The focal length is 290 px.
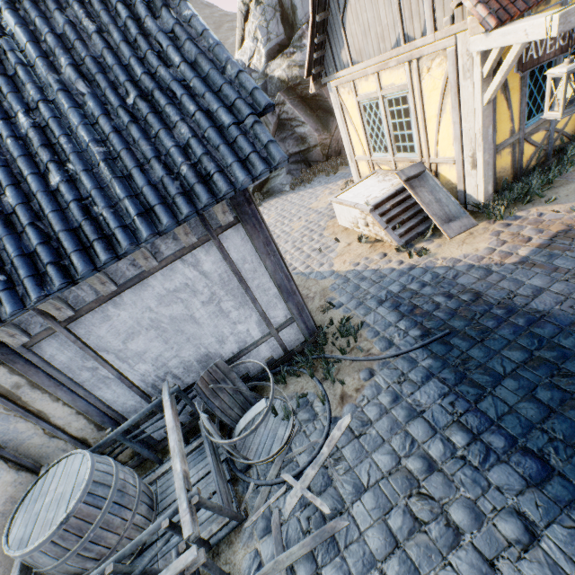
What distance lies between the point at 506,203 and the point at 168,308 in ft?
20.3

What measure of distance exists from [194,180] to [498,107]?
5.49 metres

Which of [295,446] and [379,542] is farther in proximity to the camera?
[295,446]

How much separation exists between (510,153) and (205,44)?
226 inches

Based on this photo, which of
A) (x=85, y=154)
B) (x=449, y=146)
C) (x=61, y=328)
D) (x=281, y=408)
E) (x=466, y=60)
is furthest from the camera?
(x=449, y=146)

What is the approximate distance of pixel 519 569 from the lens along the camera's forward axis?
2215 millimetres

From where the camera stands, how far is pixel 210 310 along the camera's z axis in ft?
12.8

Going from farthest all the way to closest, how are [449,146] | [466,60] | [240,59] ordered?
1. [240,59]
2. [449,146]
3. [466,60]

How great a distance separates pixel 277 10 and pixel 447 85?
31.1 feet

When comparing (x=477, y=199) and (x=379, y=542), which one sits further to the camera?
(x=477, y=199)

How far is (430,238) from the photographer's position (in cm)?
575

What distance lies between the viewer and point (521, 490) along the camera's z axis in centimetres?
253

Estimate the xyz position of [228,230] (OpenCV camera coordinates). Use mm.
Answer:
(-731, -709, 3572)

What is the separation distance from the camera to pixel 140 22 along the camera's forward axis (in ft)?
9.11

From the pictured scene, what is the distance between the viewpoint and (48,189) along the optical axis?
2426 mm

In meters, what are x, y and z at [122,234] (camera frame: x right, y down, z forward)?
(-1.34, -0.44, 2.34)

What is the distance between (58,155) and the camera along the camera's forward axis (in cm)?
250

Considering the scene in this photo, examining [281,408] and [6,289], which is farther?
[281,408]

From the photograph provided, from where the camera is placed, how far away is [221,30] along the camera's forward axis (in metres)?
78.1

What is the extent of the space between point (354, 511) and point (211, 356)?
2540 mm

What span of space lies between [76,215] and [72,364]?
2043 millimetres

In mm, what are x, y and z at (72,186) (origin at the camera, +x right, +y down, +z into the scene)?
(-1816, -853, 2426)

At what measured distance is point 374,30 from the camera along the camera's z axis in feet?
18.2
